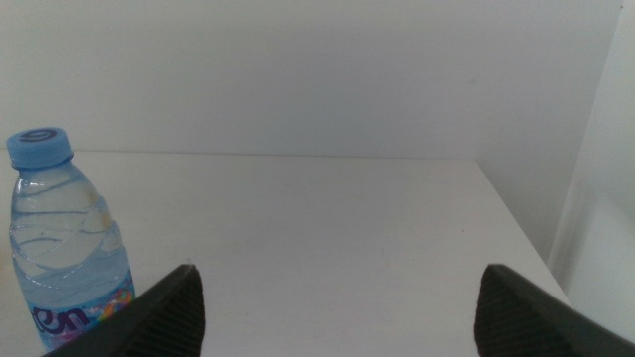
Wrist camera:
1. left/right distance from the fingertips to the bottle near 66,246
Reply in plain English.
For the fingers to line up with the bottle near 66,246, the hand should shift 0.156 meters left.
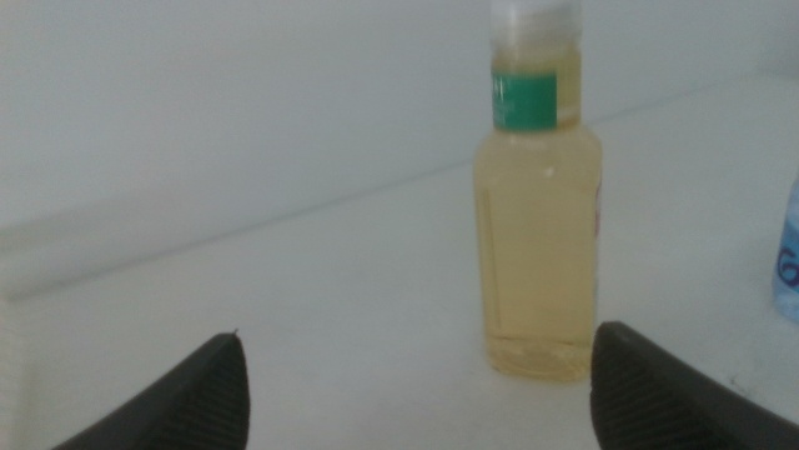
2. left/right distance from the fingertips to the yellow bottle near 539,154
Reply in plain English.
For the fingers to line up with the yellow bottle near 539,154, the hand should shift 0.061 meters right.
